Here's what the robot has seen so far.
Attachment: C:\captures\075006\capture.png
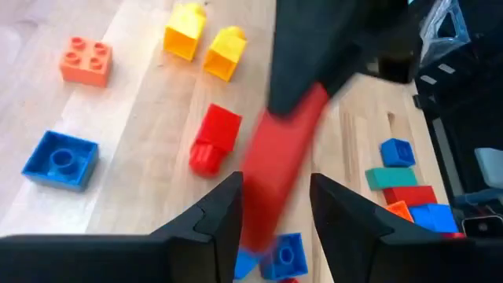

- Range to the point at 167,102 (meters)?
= 0.238
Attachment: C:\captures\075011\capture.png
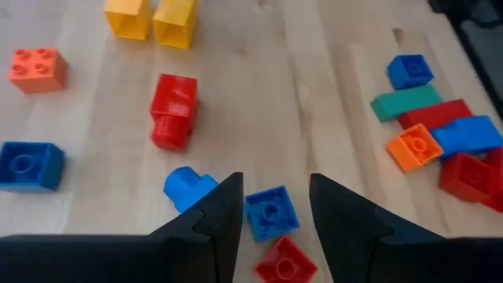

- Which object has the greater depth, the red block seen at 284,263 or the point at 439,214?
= point at 439,214
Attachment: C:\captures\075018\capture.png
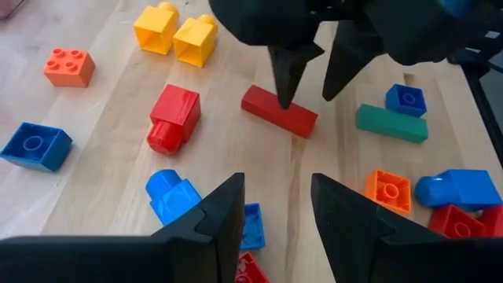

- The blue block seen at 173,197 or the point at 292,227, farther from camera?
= point at 292,227
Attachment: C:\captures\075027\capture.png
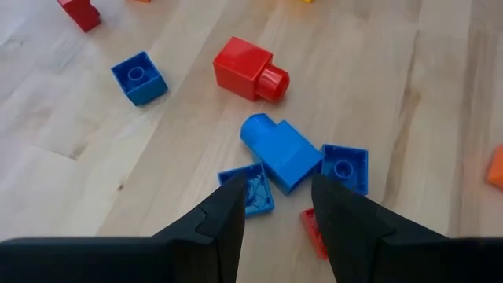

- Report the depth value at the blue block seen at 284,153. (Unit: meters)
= 0.170
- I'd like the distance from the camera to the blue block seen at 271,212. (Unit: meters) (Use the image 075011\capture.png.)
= 0.187
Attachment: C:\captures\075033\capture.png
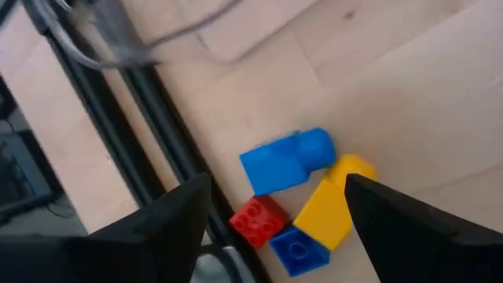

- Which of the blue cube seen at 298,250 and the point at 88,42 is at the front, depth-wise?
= blue cube seen at 298,250
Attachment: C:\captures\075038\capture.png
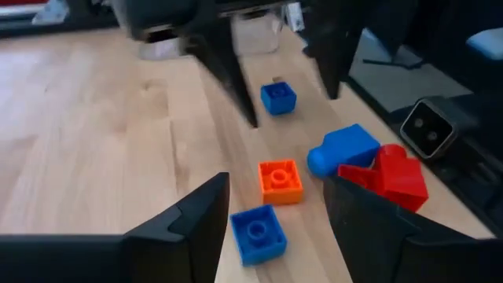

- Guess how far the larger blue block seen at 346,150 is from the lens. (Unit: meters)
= 0.220
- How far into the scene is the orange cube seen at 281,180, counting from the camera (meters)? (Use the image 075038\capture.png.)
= 0.216
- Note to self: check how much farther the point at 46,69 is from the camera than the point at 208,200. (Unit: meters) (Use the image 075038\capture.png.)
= 0.292
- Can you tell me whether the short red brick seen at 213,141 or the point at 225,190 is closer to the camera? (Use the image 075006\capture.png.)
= point at 225,190
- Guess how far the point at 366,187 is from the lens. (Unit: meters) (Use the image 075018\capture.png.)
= 0.235
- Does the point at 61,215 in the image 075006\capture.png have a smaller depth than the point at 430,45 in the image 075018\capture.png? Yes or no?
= No
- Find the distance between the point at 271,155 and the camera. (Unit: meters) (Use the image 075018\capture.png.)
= 0.246
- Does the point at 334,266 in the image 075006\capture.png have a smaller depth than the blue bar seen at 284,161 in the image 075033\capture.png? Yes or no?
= Yes
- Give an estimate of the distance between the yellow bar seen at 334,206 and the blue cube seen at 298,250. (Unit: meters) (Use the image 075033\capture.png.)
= 0.045
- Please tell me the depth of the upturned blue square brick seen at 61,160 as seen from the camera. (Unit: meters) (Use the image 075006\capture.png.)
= 0.170
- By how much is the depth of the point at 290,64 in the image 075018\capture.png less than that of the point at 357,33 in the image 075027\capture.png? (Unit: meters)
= 0.056
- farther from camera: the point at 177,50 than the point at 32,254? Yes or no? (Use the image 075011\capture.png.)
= Yes
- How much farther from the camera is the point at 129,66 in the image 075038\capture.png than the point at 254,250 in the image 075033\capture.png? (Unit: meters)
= 0.160
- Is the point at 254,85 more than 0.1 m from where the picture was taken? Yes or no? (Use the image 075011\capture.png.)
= Yes
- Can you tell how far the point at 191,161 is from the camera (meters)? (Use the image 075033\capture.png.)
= 0.206
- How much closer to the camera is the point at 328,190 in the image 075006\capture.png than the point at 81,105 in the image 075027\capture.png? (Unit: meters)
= 0.135
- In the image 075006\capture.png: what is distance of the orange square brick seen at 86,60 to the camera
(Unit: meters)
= 0.202
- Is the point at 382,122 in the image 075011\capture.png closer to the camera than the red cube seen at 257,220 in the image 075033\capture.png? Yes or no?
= No
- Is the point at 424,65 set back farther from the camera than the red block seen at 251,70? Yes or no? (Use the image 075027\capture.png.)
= Yes
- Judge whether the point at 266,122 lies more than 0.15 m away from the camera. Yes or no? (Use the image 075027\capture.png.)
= Yes
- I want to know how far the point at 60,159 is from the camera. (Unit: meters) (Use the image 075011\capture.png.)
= 0.191
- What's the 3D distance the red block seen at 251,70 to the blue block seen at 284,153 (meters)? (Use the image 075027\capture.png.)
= 0.071
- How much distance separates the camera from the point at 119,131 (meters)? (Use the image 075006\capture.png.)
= 0.209
